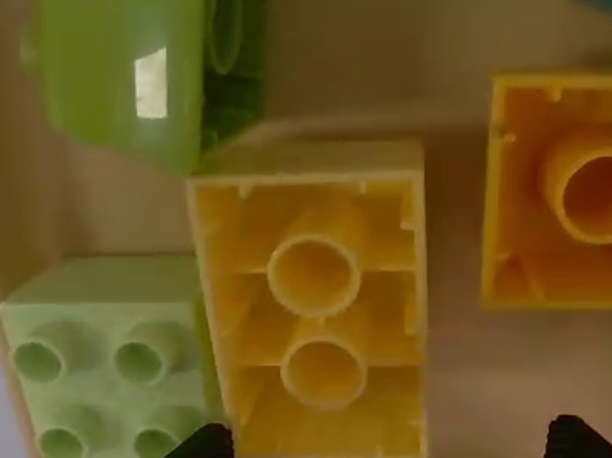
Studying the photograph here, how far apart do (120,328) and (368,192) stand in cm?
4.8

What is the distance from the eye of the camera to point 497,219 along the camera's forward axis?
0.085 metres

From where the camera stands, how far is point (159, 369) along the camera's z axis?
104 millimetres

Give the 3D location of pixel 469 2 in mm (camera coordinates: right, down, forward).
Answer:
(27, -38, 97)

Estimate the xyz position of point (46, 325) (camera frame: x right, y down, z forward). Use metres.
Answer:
(-0.043, 0.016, 0.107)

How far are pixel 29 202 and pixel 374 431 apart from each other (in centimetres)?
7.8

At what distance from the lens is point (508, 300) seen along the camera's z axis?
0.088 m

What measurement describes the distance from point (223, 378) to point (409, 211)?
0.039 meters

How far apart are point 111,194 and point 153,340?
3.3cm

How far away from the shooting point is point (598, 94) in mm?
86

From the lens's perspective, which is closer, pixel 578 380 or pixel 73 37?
pixel 73 37

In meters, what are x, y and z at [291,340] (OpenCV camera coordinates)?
(-0.002, 0.017, 0.093)

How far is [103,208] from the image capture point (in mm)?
121

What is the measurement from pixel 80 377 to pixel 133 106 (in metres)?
0.052

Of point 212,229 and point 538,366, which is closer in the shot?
point 212,229

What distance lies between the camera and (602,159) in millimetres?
88

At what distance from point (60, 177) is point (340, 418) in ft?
0.227

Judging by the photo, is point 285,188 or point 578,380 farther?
point 578,380

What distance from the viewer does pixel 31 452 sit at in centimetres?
13.1

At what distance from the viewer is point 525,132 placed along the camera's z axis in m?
0.088

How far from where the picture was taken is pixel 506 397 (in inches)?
4.75
